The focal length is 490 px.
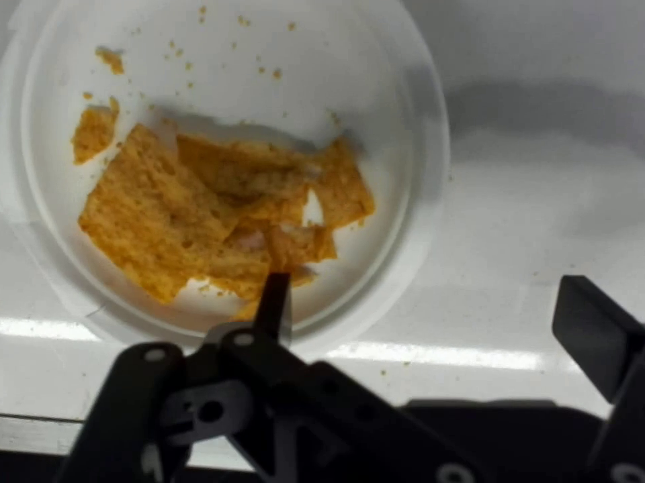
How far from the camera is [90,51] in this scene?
16.5cm

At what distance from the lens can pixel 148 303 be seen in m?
0.178

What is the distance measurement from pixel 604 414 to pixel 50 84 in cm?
23.5

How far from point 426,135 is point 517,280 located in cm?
6.1

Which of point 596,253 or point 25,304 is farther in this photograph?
point 25,304

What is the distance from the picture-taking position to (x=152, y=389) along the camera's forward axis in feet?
0.319

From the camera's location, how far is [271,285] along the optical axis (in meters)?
0.148

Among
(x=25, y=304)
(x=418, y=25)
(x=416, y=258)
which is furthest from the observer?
(x=25, y=304)

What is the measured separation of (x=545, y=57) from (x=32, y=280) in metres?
0.202

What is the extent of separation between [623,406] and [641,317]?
0.107 m

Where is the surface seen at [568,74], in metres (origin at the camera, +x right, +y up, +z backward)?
(0.077, 0.052, -0.153)

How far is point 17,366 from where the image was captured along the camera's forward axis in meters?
0.208

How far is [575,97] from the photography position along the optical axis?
15.5 centimetres

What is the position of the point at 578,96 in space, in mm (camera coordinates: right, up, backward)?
(81, 46, -155)

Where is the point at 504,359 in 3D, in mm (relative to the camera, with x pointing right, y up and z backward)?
(69, -44, -184)

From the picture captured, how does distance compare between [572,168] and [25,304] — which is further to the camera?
[25,304]

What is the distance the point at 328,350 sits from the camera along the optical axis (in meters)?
0.183

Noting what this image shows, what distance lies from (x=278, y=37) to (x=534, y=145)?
90 mm

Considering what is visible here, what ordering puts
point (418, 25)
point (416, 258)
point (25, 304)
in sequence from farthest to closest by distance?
point (25, 304)
point (416, 258)
point (418, 25)

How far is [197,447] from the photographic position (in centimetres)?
20.6

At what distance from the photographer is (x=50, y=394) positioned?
0.210 metres

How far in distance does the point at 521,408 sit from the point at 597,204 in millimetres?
99
